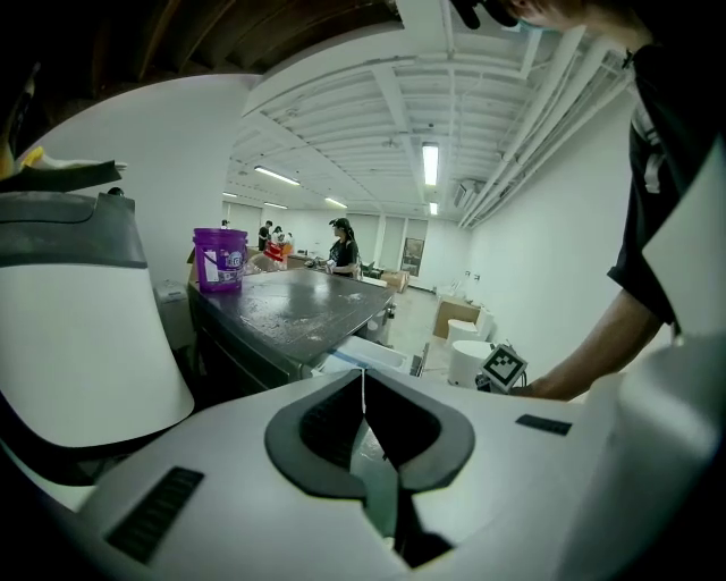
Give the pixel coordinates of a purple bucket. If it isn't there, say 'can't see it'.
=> (221, 260)
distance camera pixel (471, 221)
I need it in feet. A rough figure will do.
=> 13
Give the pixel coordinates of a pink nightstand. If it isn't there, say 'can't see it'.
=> can't see it
